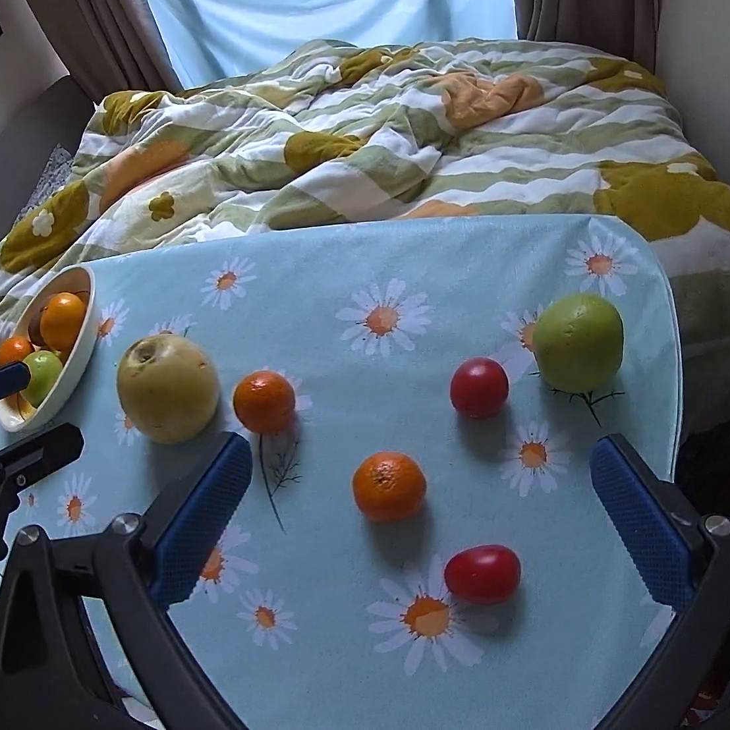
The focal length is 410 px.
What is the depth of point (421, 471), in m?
0.189
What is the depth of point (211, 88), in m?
1.100
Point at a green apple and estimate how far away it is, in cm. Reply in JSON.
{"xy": [576, 338], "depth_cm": 18.3}
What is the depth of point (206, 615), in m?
0.169
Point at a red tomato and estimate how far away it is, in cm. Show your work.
Location: (481, 383)
Endpoints: (467, 415), (491, 360)
Apparent size = √((491 − 467)² + (415 − 360)²) = 60 px
Physical size ≈ 3.1 cm
Depth = focal length × physical size ÷ apparent size = 410 × 3.1 ÷ 60 = 21.2 cm
